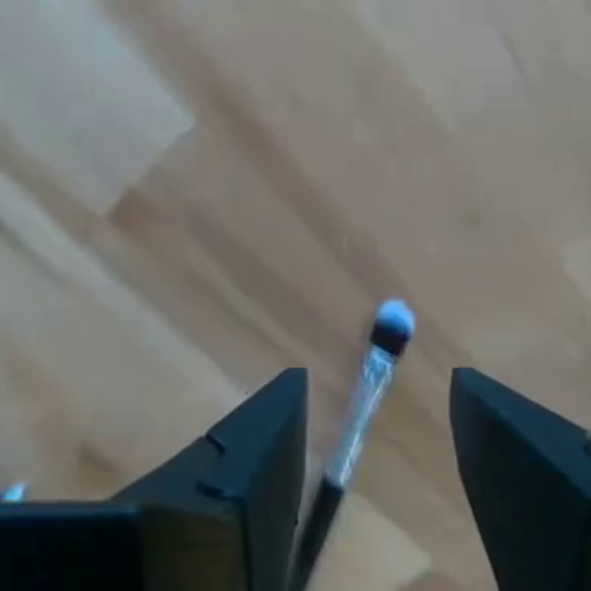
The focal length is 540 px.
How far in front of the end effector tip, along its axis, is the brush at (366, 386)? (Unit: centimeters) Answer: 3.3
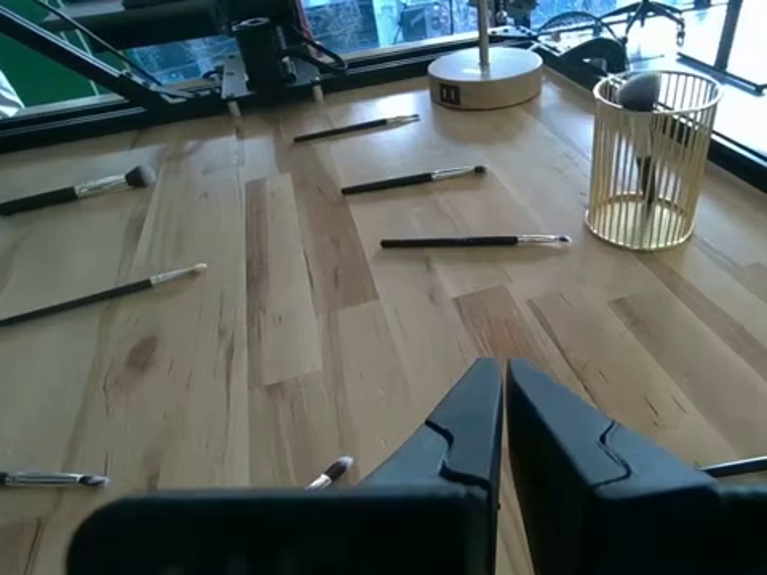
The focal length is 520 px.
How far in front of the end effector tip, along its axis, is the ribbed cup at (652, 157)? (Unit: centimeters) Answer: 25.0
